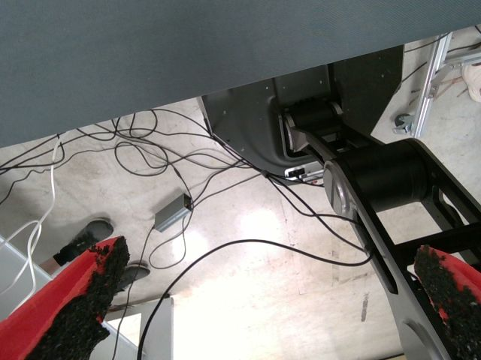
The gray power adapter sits 1.47 m from the camera.
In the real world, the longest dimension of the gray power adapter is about 0.24 m.
